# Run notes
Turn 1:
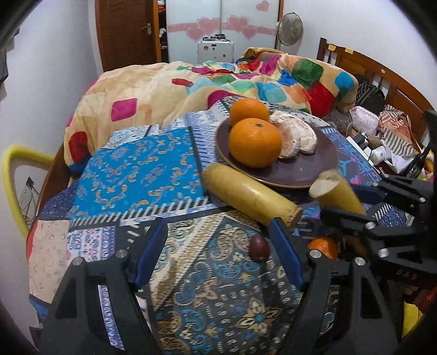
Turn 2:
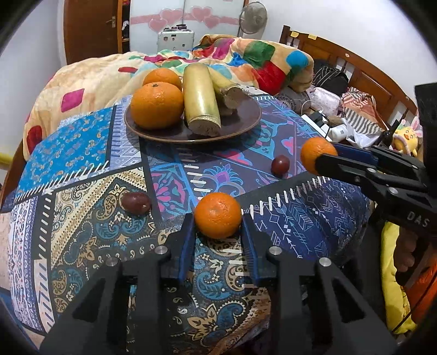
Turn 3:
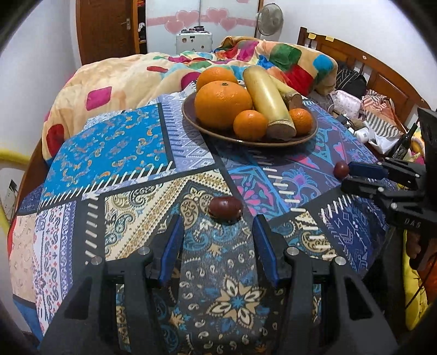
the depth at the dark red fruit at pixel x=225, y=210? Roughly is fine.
approx. 12 centimeters
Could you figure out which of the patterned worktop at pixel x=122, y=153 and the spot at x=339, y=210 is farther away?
the patterned worktop at pixel x=122, y=153
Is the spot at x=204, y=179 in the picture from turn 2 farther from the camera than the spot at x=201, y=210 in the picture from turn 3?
yes
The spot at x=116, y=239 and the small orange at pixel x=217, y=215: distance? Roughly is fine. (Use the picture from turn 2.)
approx. 9 centimeters
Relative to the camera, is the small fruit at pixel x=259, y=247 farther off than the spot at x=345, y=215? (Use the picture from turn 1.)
yes
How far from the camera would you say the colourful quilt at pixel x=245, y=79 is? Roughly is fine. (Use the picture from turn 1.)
approx. 58 centimeters
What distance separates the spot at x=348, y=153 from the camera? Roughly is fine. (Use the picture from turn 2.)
approx. 13 centimeters
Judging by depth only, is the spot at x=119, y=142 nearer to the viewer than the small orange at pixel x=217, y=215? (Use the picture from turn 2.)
no
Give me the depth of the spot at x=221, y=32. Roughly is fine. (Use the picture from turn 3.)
approx. 147 centimeters
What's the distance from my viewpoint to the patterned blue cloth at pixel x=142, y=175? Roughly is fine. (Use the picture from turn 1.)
approx. 22 centimeters
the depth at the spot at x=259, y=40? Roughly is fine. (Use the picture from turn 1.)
approx. 155 centimeters
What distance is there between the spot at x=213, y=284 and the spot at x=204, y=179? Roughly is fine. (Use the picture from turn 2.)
approx. 9 centimeters
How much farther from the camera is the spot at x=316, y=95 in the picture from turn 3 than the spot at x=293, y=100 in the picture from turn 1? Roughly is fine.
10 centimeters
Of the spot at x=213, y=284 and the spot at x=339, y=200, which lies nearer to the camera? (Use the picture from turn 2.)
the spot at x=213, y=284
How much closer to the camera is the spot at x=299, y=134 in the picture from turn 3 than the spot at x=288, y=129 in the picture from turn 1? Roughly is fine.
5 centimeters
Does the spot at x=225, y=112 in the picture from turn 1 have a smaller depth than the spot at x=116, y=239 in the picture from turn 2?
no
